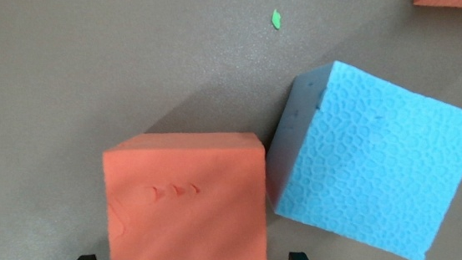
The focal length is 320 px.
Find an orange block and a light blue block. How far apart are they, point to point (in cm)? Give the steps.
Orange block: pixel (185, 192), depth ≈ 12.4 cm
Light blue block: pixel (369, 156), depth ≈ 11.7 cm
Gap across the image ≈ 6.9 cm
Depth gap = 12.4 − 11.7 = 0.7 cm
Straight-line distance = √(gap across the image² + depth gap²) = √(6.9² + 0.7²) = 6.9 cm
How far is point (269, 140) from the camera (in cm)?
17.7
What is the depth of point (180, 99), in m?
0.175
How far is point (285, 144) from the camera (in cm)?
14.3
